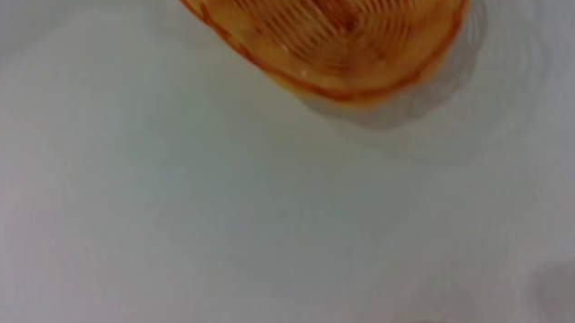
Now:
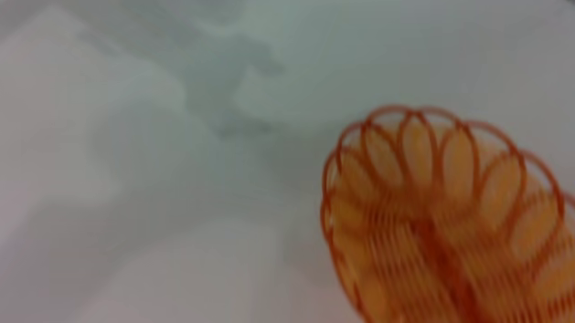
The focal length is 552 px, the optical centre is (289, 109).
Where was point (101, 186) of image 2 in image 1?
out of view
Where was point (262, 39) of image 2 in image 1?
out of view
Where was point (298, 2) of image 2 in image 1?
out of view
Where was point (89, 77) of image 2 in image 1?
out of view
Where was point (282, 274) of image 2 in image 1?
[152, 41]
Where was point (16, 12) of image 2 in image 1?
out of view
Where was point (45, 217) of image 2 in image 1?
out of view
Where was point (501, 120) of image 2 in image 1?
out of view
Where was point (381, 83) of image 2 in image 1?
out of view
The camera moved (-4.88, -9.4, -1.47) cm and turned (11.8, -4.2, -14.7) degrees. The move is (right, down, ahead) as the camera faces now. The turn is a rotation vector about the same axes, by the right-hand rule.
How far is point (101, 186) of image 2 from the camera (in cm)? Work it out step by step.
In image 1: out of view, so can't triangulate
Depth by eye ~ 40.5 cm
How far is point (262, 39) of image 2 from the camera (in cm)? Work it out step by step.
In image 1: out of view, so can't triangulate
Depth by eye ~ 49.2 cm
